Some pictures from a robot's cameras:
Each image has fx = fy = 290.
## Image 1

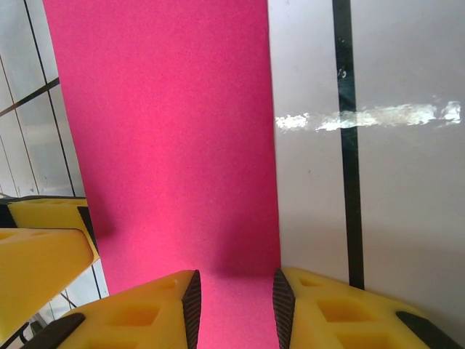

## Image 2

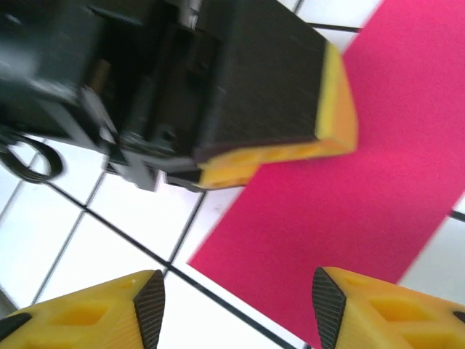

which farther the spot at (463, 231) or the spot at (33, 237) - the spot at (33, 237)
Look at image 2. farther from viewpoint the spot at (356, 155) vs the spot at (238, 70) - the spot at (356, 155)
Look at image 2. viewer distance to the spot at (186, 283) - 7.4 in
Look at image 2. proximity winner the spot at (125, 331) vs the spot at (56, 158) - the spot at (125, 331)
